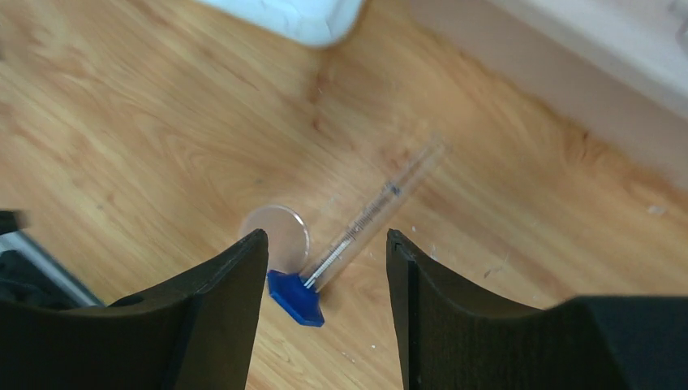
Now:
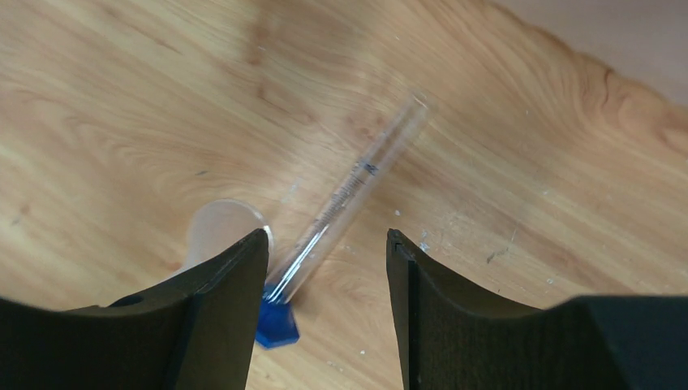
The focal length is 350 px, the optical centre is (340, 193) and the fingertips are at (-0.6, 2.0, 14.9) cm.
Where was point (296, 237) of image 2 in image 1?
[329, 241]
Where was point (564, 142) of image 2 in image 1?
[550, 185]
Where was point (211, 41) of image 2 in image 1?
[281, 82]
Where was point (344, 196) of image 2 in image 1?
[372, 210]
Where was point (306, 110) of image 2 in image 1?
[348, 141]
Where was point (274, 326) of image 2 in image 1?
[306, 307]
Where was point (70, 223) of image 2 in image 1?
[144, 212]
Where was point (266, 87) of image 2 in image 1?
[319, 120]
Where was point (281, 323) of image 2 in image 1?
[311, 307]
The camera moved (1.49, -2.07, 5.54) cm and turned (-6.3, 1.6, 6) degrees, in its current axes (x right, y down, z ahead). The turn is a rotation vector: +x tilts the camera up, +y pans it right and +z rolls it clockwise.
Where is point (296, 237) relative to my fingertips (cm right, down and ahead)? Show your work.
In image 1: (329, 241)
Lens distortion: small
Corrected for the turn = (329, 241) rotated by (6.3, -1.6, -6) degrees = (322, 204)
Disparity in y = 204 − 237 = -33 px
Pixels from centre = 204 − 193 = 11 px
Depth = (focal length × move down − pixels from centre × move ahead) ÷ disparity = (350 × (-2.07) − 11 × 5.54) ÷ (-33) = (-724.5 − 60.94) ÷ (-33) = -785.44 ÷ (-33) = 23.8 cm
Right of the camera = (x − centre x) × depth ÷ focal length = (296 − 340) × 23.8 ÷ 350 = -3.0 cm
Down from the camera = (y − centre y) × depth ÷ focal length = (237 − 193) × 23.8 ÷ 350 = 3.0 cm
From the fingertips = (right, down, depth) − fingertips = (-3.0, 3.0, 23.8) − (-0.6, 2.0, 14.9) = (-2.4, 1.0, 8.9) cm
Between the fingers? no
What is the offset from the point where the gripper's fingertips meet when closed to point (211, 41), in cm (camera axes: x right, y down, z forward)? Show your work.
In image 1: (281, 82)
Lens distortion: small
Corrected for the turn = (281, 82) rotated by (6.3, -1.6, -6) degrees = (254, 45)
Disparity in x = 254 − 211 = 43 px
Pixels from centre = 254 − 340 = -86 px
Depth = (focal length × move right − pixels from centre × move ahead) ÷ disparity = (350 × 1.49 − (-86) × 5.54) ÷ 43 = (521.5 − (-476.44)) ÷ 43 = 997.94 ÷ 43 = 23.2 cm
Right of the camera ≈ -8.7 cm
Down from the camera ≈ -10.1 cm
From the fingertips = (right, down, depth) − fingertips = (-8.7, -10.1, 23.2) − (-0.6, 2.0, 14.9) = (-8.1, -12.1, 8.3) cm
Between the fingers? no
